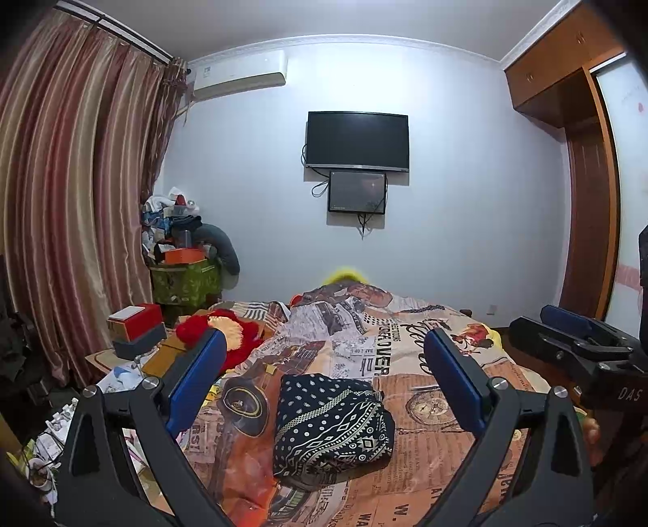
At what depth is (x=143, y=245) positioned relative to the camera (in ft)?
4.82

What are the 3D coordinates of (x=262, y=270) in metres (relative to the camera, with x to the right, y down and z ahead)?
(-0.486, 0.075, 1.883)

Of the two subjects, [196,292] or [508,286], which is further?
[508,286]

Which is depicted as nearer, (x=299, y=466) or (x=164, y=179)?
(x=299, y=466)

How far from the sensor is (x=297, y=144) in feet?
5.53

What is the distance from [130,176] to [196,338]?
1.51m

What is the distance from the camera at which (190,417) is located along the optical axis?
0.219 ft

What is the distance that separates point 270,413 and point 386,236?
4.940 ft

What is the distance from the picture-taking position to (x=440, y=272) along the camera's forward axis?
174.0 centimetres

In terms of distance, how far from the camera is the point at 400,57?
4.762ft

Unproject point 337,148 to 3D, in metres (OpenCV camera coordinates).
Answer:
(0.081, -0.782, 1.606)

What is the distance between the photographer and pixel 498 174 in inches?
60.40

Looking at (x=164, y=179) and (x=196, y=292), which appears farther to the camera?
(x=164, y=179)

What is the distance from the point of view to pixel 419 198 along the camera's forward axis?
1659 mm

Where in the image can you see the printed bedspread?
[422,367]

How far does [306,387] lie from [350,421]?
123mm

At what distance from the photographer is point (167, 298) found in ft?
4.95

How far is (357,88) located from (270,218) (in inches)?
47.56
